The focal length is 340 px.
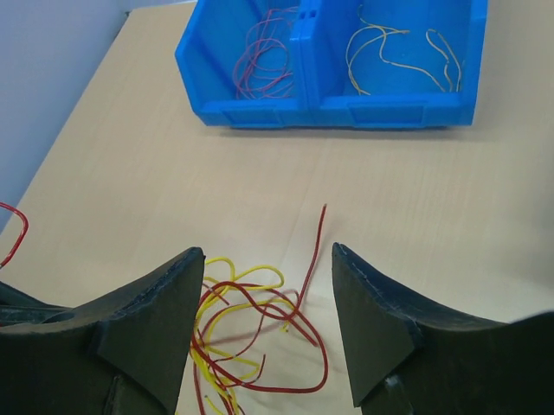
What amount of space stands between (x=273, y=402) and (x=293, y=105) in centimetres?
29.2

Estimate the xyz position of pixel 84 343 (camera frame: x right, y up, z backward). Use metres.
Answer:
(-0.034, -0.023, -0.059)

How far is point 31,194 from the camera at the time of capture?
0.571 m

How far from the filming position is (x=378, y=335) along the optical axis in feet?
0.265

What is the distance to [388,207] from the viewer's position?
33.9 cm

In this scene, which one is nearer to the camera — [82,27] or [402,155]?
[402,155]

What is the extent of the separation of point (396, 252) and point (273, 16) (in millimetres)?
396

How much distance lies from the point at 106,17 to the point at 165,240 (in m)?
0.557

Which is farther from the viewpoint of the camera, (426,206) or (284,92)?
(284,92)

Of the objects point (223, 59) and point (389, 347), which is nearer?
point (389, 347)

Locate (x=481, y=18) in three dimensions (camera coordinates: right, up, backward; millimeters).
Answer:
(152, 144, -254)

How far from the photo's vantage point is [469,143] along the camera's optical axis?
0.335 meters

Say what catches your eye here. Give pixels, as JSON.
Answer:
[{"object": "cables", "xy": [251, 333]}]

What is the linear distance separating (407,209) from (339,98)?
5.09 inches

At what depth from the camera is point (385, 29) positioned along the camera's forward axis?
0.424 m

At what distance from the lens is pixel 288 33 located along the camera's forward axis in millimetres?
484

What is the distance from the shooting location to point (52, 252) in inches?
19.50

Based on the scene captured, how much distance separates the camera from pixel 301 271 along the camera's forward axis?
34.7 centimetres
